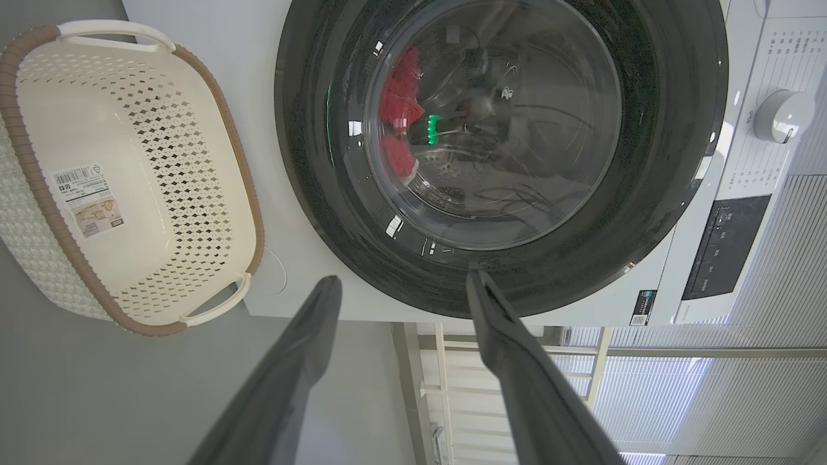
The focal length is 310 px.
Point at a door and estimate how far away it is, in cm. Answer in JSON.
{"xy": [645, 130], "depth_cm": 30.3}
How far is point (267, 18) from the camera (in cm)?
33.0
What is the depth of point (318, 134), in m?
0.344
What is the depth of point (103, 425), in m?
0.330
